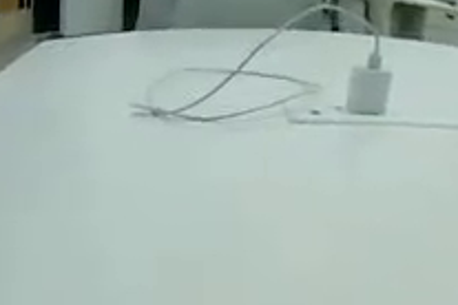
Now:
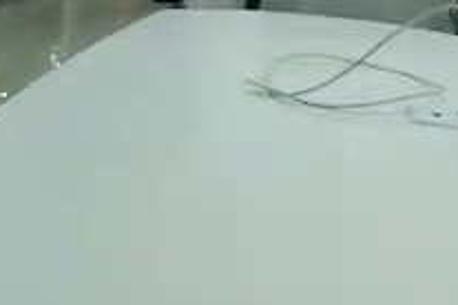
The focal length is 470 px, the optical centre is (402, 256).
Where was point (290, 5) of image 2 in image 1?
[167, 21]
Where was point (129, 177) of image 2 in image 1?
[33, 213]
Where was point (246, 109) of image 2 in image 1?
[134, 131]
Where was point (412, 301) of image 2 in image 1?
[311, 289]
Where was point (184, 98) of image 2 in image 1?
[74, 128]
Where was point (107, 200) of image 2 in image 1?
[16, 238]
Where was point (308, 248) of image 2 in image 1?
[208, 255]
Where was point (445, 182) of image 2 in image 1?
[330, 175]
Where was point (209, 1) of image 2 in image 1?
[86, 26]
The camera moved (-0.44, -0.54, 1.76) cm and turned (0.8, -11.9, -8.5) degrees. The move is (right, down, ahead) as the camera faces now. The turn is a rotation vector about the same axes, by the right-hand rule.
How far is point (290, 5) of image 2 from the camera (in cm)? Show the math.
Same point in image 1: (167, 21)
Lens distortion: too large to triangulate
Estimated depth ≈ 91.9 cm
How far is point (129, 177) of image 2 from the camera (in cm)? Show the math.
Same point in image 1: (33, 213)
Lens distortion: too large to triangulate
Estimated depth ≈ 28.2 cm
